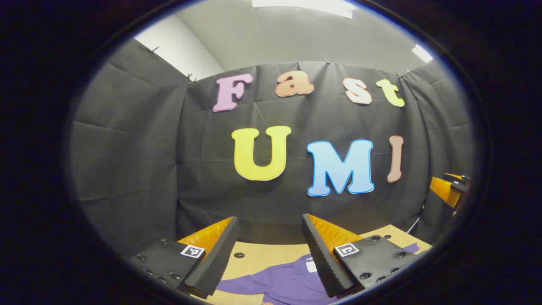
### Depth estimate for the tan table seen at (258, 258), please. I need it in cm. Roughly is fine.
I'd say 52 centimeters.

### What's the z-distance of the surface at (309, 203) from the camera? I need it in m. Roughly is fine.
It's roughly 0.68 meters from the lens.

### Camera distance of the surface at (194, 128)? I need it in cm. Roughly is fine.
Its depth is about 87 centimeters.

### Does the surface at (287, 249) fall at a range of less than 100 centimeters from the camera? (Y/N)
Y

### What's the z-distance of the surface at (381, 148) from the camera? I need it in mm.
Roughly 663 millimeters.

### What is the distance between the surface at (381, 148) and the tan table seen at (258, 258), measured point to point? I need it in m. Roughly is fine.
1.05 meters

